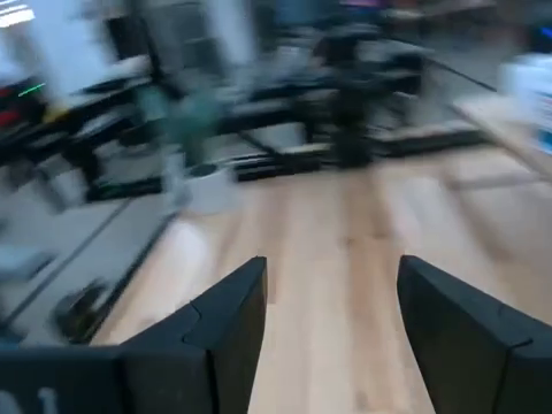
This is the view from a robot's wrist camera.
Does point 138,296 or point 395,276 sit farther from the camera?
point 138,296
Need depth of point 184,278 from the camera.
53.2 centimeters
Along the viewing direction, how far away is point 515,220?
45.3 centimeters
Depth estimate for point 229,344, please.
6.9 centimeters
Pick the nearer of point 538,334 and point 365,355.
point 538,334
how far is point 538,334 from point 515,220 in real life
47.1 centimeters
